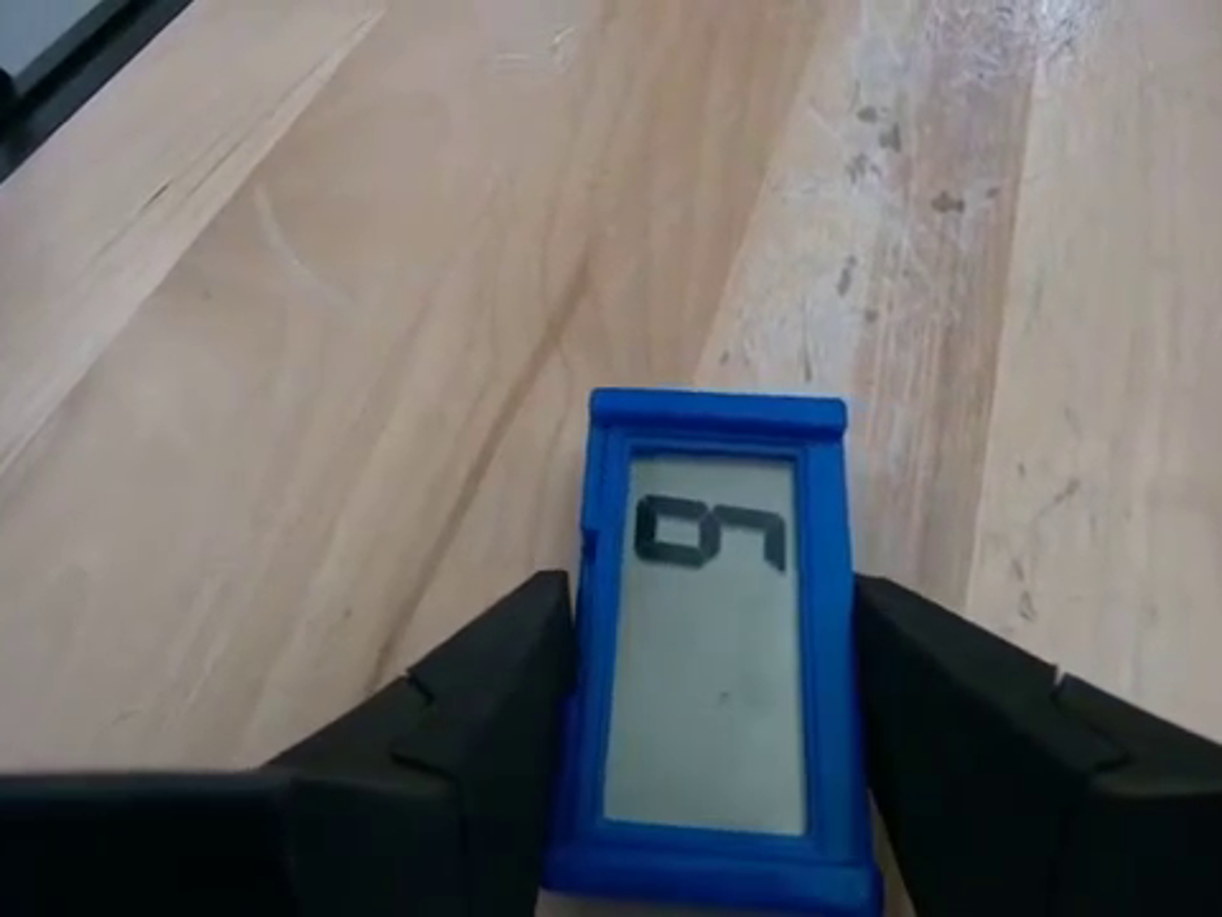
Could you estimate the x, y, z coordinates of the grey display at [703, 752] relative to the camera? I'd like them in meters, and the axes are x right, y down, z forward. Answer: (0.009, 0.032, 0.090)
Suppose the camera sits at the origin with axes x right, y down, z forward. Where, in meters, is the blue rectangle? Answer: (0.019, 0.041, 0.082)
